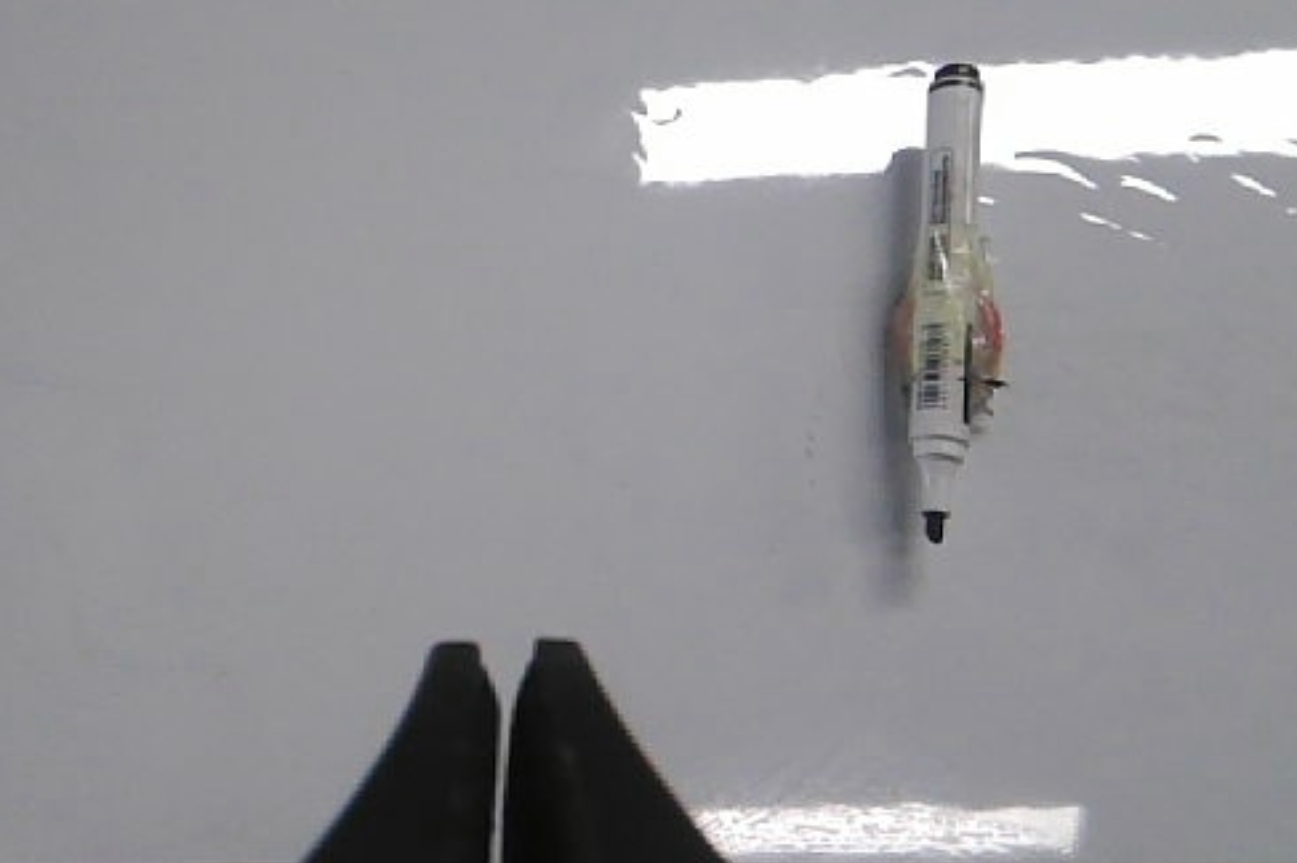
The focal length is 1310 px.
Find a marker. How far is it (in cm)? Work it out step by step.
Location: (957, 320)
Edges: (911, 302), (991, 304)
Size in the image = √((991 − 911)² + (304 − 302)²) = 80 px
Real size ≈ 2.1 cm
Depth = focal length × real size / size in the image = 1310 × 2.1 / 80 = 34.4 cm
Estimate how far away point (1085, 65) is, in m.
0.399
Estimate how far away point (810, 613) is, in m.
0.339
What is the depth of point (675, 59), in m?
0.401
